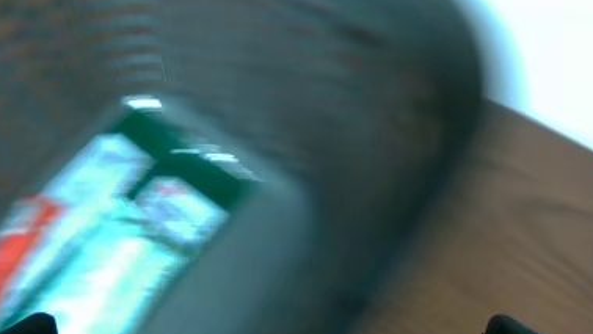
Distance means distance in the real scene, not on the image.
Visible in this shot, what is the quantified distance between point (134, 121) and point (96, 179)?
0.07 meters

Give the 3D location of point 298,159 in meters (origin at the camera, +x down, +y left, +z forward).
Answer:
(-0.007, -0.001, 0.426)

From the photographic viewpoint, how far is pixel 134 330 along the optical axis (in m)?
0.40

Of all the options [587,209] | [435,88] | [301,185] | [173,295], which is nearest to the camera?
[435,88]

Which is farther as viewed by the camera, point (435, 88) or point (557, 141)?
point (557, 141)

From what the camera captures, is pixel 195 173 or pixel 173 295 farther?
pixel 195 173

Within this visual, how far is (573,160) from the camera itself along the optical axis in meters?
0.55

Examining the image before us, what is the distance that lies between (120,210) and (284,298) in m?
0.16

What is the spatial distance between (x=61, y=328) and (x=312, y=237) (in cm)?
21.6

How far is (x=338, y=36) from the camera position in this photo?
29.3 centimetres

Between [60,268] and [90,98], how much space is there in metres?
0.14

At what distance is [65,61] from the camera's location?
0.38m

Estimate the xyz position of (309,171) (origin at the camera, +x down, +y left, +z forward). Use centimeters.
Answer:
(0.4, -1.1, 43.0)

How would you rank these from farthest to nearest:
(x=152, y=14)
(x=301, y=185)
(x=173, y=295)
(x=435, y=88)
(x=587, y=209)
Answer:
(x=587, y=209)
(x=301, y=185)
(x=173, y=295)
(x=152, y=14)
(x=435, y=88)

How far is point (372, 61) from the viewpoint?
0.29 metres

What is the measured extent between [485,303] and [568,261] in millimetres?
99

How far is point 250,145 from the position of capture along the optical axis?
45.6 cm

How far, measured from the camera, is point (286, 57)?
13.18 inches

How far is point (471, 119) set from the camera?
23.5cm

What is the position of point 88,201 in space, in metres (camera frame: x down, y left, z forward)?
(0.030, 0.180, 0.429)

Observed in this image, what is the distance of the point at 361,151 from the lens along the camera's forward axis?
35.0 centimetres

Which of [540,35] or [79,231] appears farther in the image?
[540,35]

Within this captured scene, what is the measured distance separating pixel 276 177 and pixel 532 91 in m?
0.28
